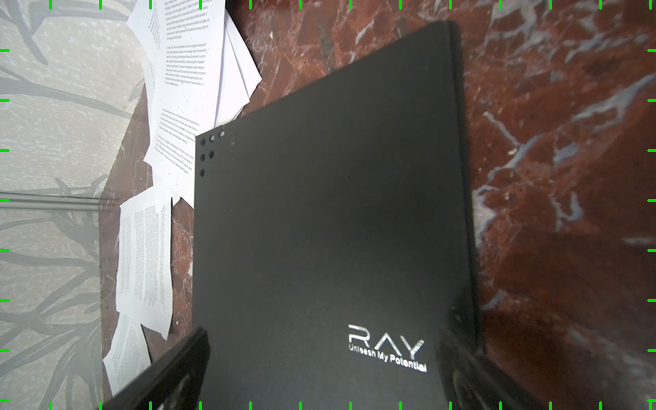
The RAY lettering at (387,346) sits 121 mm from the camera.
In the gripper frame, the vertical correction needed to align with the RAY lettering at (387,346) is 27 mm down.
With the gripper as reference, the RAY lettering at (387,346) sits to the right.
